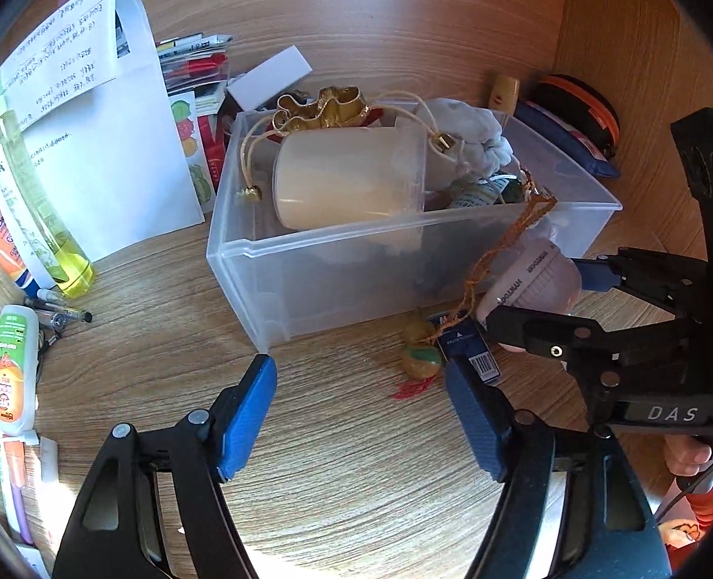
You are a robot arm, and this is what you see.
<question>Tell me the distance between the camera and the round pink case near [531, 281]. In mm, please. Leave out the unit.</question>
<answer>116</answer>
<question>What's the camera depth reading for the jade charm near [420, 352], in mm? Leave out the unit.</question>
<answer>142</answer>
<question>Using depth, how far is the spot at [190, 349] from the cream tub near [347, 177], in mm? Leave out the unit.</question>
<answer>129</answer>
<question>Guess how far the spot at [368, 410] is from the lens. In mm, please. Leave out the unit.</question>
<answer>134</answer>
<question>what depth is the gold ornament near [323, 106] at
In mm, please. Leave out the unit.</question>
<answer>123</answer>
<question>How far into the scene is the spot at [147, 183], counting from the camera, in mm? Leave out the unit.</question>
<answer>171</answer>
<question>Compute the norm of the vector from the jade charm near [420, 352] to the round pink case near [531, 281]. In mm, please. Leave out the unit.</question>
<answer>65</answer>
